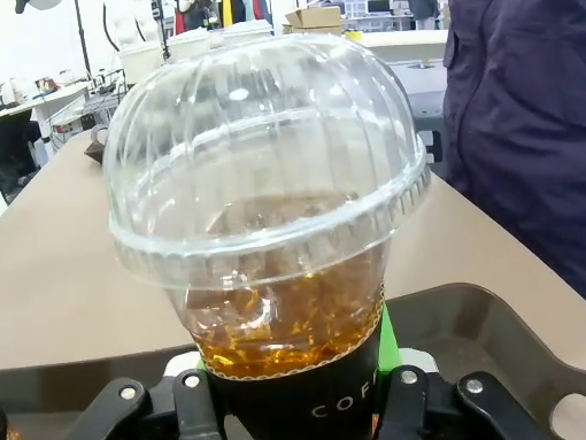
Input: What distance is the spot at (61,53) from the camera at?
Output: ~221.1 cm
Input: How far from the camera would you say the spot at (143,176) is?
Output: ~8.4 cm
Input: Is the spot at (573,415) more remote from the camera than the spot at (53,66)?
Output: No
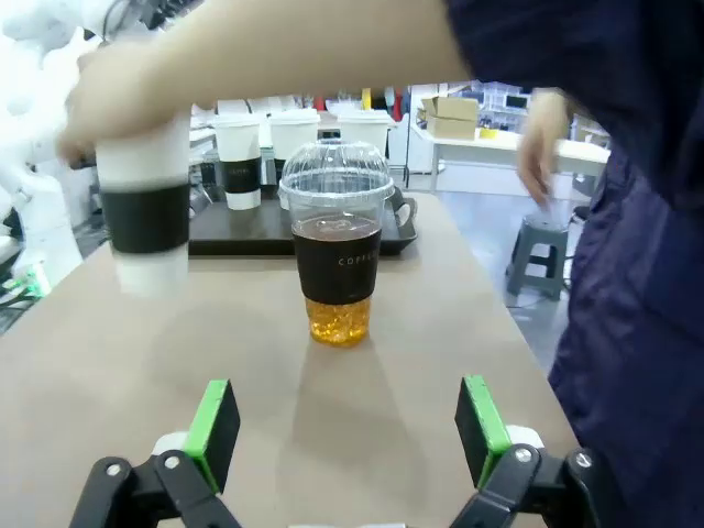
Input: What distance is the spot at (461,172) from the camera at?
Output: ~448.5 cm
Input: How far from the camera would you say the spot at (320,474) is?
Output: ~23.7 cm
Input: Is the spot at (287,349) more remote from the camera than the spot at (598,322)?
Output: Yes
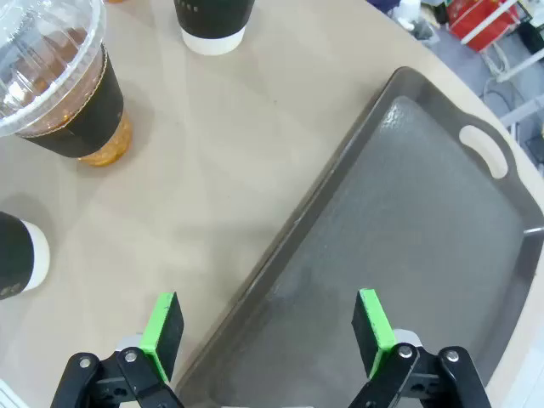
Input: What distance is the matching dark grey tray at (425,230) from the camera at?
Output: ~27.7 cm
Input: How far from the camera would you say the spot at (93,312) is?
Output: ~21.7 cm
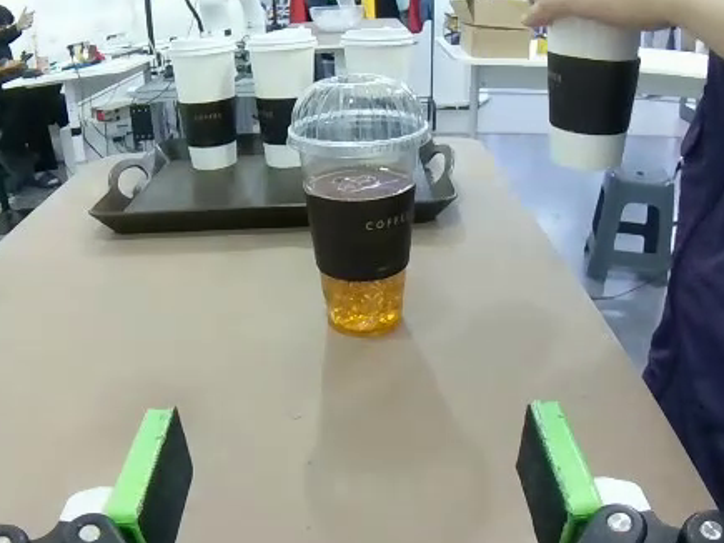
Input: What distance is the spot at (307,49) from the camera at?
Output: ~68.8 cm
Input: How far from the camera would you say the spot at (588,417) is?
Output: ~34.1 cm
